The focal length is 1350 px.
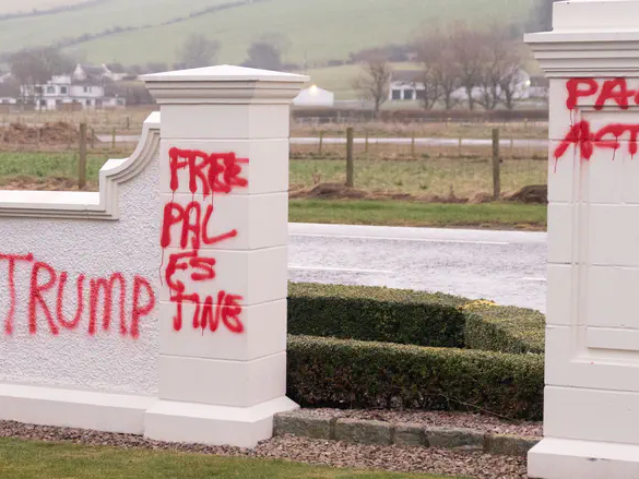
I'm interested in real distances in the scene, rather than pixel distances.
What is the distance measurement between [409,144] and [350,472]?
46.6 metres

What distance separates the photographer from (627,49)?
626cm

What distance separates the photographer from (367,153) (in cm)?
4404

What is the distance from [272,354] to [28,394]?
1.57 meters

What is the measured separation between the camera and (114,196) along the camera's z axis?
7907mm

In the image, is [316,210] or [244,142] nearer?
[244,142]

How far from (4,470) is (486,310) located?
12.3 feet

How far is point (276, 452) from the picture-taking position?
729 cm

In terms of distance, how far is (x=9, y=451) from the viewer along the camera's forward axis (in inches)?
287

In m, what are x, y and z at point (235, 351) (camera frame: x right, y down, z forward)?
(-0.47, 0.63, 7.52)

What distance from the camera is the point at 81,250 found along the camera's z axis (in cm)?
808

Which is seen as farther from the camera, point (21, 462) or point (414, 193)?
point (414, 193)

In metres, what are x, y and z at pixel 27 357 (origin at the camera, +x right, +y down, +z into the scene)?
(-1.79, 0.72, 8.30)

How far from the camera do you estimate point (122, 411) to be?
7848 millimetres

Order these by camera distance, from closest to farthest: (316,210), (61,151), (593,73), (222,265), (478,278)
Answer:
(593,73) < (222,265) < (478,278) < (316,210) < (61,151)

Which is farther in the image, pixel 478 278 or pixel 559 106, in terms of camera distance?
pixel 478 278

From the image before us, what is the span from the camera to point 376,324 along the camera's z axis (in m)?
9.56

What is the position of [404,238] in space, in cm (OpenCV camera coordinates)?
(122, -2, 1926)

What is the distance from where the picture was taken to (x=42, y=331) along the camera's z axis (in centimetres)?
823

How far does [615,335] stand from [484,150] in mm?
43651

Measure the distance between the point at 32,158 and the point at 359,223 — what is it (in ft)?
79.3

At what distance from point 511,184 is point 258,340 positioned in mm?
24349

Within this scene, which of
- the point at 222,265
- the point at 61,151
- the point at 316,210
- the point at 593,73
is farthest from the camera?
the point at 61,151
